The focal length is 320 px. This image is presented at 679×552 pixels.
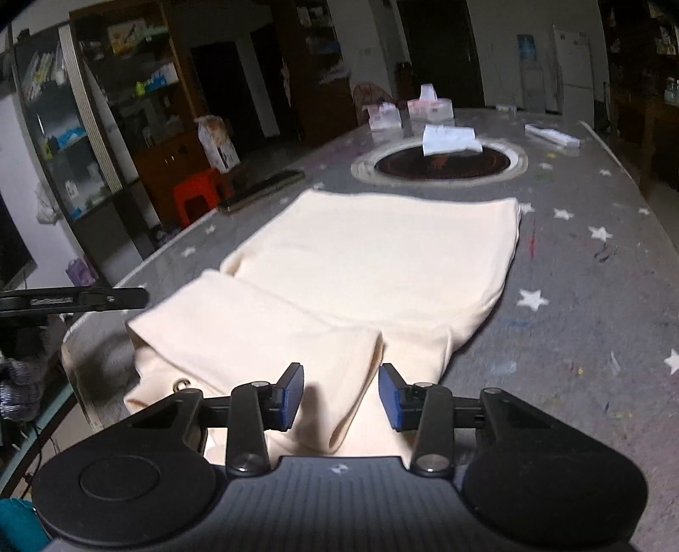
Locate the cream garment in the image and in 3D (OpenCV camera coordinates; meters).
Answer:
(361, 272), at (0.019, -0.018, 0.266)

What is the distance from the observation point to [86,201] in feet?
3.989

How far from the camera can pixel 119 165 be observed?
1.435 meters

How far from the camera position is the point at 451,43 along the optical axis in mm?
3247

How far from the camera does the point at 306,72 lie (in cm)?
309.5

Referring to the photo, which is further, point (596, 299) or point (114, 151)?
point (114, 151)

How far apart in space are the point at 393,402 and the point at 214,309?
19.7 centimetres

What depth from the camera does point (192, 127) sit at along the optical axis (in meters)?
1.964

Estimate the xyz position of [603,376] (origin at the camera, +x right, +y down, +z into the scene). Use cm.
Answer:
(16.3, 5.1, 13.8)

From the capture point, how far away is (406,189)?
0.403m

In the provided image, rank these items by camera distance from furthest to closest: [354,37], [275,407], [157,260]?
[354,37], [157,260], [275,407]

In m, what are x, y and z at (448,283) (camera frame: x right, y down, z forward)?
(0.083, -0.008, 0.228)

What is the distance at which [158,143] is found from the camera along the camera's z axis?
1.824 meters

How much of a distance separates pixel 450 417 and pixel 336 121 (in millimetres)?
4171

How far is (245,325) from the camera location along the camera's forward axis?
0.235 m

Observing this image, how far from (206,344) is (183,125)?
8.165 ft

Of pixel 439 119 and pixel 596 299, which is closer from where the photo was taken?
pixel 596 299

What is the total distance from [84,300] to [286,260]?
0.636 ft

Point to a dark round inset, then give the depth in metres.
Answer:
(441,164), 0.468 metres
